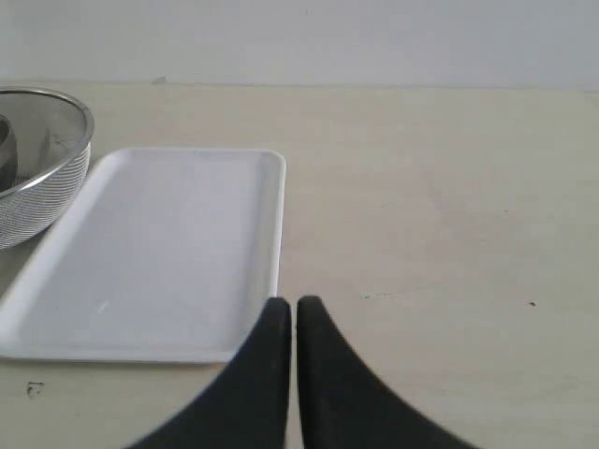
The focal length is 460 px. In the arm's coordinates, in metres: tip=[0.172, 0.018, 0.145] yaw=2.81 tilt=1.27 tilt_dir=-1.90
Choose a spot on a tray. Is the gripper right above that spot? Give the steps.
Tray: pixel (178, 253)
Spot straight below the gripper: below the image
Offset right in the image ≈ -0.095 m
Offset up in the image ≈ 0.199 m
Image right, in the arm's axes = (cos(yaw), sin(yaw)) = (cos(2.81), sin(2.81)) = (-0.946, 0.326)
Image up, in the arm's axes = (-sin(yaw), cos(yaw)) = (-0.326, -0.946)
Move = offset right × image right + offset up × image up = -0.095 × (-0.946, 0.326) + 0.199 × (-0.326, -0.946) = (0.025, -0.219) m
New position = tip + move = (0.172, 0.018) + (0.025, -0.219) = (0.197, -0.201) m
Distance to move = √(0.025² + (-0.219)²) = 0.220 m
Lined up (within 0.02 m)? 0.220 ≥ 0.02, so no
